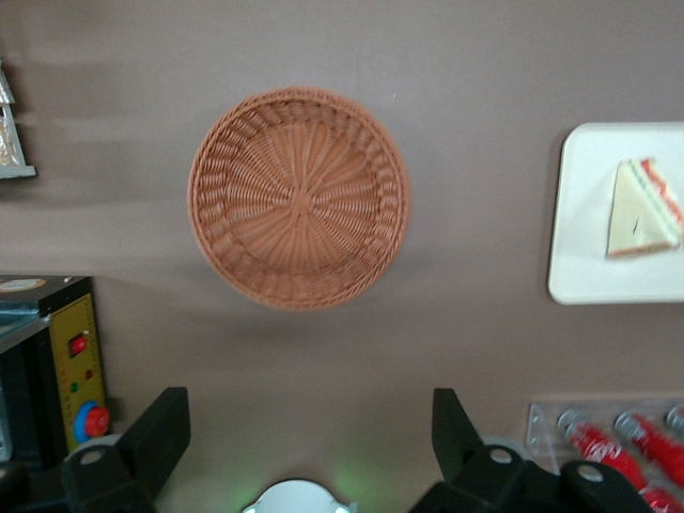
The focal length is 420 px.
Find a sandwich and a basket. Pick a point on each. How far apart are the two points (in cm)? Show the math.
Sandwich: at (640, 208), depth ≈ 61.4 cm
Basket: at (299, 197), depth ≈ 59.0 cm
Gap across the image ≈ 50.6 cm
Depth gap = 61.4 − 59.0 = 2.4 cm
Straight-line distance = √(gap across the image² + depth gap²) = √(50.6² + 2.4²) = 50.7 cm
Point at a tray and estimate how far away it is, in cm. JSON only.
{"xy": [588, 257], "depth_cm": 62.9}
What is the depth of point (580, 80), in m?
0.574
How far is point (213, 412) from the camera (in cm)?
67.9
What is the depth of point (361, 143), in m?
0.559
